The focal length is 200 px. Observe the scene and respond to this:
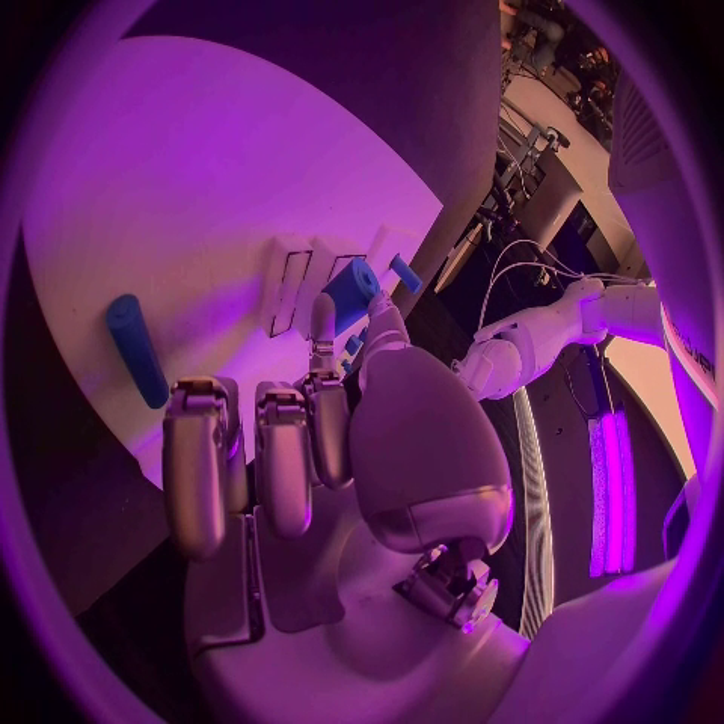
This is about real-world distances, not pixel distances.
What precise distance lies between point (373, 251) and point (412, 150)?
85 mm

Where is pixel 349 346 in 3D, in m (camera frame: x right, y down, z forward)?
(-0.010, -0.018, 0.304)

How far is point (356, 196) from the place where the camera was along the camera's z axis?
124mm

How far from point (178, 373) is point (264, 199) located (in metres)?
0.092

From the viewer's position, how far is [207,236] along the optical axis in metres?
0.067

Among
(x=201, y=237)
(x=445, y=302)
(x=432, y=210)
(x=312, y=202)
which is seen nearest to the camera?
(x=201, y=237)

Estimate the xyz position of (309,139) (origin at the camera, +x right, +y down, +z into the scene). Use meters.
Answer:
(-0.022, -0.084, 0.073)

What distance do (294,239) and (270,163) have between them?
0.129 feet

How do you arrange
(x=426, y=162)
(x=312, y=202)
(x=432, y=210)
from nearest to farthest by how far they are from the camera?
(x=312, y=202)
(x=426, y=162)
(x=432, y=210)

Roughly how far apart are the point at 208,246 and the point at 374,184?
11.8cm

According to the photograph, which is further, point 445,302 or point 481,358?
point 445,302

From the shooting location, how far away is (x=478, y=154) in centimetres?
23.5

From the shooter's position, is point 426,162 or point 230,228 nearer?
point 230,228

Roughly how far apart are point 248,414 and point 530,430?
120.73 inches

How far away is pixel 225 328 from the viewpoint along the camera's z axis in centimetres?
10.8

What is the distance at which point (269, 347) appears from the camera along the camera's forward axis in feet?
0.524

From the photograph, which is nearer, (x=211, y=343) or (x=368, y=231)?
(x=211, y=343)

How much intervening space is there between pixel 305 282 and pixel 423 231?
22.4 centimetres

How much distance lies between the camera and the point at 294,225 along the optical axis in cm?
10.3

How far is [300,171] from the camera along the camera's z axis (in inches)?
3.23

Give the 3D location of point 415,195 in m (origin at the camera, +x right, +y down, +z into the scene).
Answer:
(0.063, -0.142, 0.183)

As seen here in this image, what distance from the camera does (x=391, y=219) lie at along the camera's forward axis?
0.179 meters

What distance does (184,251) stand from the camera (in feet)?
0.201
